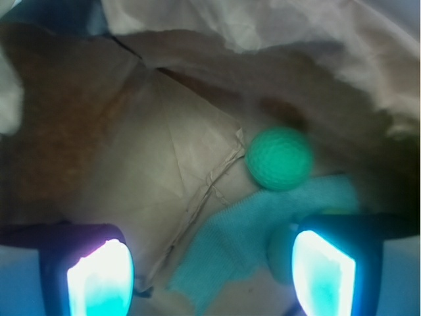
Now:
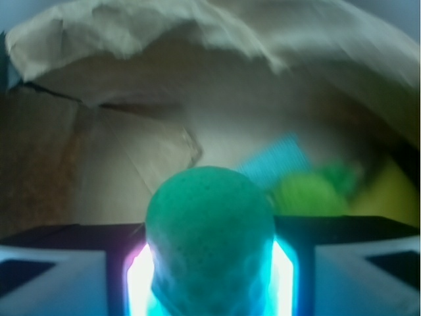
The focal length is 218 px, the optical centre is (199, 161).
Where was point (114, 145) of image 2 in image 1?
[158, 114]
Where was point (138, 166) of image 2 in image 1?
[176, 143]
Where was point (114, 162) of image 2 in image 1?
[153, 131]
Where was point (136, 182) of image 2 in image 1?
[169, 159]
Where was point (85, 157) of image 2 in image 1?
[125, 115]
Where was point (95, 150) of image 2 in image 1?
[137, 112]
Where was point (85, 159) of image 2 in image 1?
[124, 118]
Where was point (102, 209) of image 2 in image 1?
[127, 174]
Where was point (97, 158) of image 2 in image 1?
[136, 121]
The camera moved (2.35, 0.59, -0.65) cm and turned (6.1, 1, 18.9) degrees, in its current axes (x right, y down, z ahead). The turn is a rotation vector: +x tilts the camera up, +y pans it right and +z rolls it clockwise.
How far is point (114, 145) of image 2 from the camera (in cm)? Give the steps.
In image 1: (158, 114)
Lens distortion: small
Without the rotation = (158, 114) rotated by (-6.1, -1, -18.9) degrees = (146, 153)
Shift in x = 146 − 114 = 32 px
Pixels from centre = 146 − 199 = -53 px
Depth = (focal length × move right − pixels from centre × move ahead) / shift = (218 × 2.35 − (-53) × (-0.65)) / 32 = (512.3 − 34.45) / 32 = 477.85 / 32 = 14.9 cm
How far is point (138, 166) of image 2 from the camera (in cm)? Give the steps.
In image 1: (176, 143)
Lens distortion: small
Without the rotation = (176, 143) rotated by (-6.1, -1, -18.9) degrees = (171, 175)
Shift in x = 171 − 138 = 33 px
Pixels from centre = 171 − 199 = -28 px
Depth = (focal length × move right − pixels from centre × move ahead) / shift = (218 × 2.35 − (-28) × (-0.65)) / 33 = (512.3 − 18.2) / 33 = 494.1 / 33 = 15.0 cm
